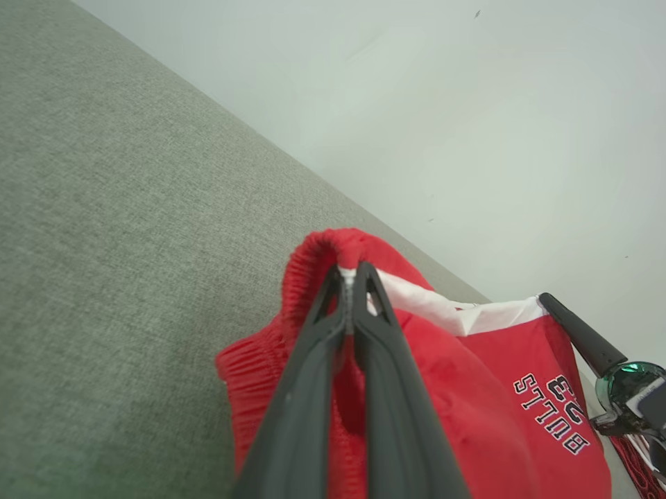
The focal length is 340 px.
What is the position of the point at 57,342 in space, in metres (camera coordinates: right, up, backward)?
(-0.084, -0.028, -0.100)

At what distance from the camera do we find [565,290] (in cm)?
67.5

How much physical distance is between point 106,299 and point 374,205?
1.546 feet

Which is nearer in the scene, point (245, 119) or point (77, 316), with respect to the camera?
point (77, 316)

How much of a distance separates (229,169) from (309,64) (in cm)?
28.9

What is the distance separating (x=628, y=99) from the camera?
465 millimetres

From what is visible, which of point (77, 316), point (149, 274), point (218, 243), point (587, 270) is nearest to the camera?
point (77, 316)

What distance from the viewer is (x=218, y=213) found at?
7.53 inches

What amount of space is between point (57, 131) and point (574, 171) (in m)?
0.650

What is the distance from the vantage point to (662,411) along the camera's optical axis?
194 millimetres

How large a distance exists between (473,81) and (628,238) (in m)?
0.448

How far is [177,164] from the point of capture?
193 millimetres

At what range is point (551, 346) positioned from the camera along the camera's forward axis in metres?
0.268

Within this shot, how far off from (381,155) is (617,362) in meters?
0.387

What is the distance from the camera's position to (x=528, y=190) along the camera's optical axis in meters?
0.552

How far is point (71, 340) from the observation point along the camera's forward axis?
103 millimetres

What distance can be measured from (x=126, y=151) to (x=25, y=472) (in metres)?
0.143

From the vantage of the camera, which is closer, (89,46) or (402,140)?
(89,46)

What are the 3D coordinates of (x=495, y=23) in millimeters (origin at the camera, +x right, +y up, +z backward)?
(210, 293, -426)

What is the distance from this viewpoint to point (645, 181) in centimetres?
53.7

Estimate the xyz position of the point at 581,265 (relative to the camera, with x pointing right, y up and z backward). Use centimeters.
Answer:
(49.6, -3.1, -63.9)

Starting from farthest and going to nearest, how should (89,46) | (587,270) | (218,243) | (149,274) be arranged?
(587,270)
(89,46)
(218,243)
(149,274)

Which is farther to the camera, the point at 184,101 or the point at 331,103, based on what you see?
the point at 331,103
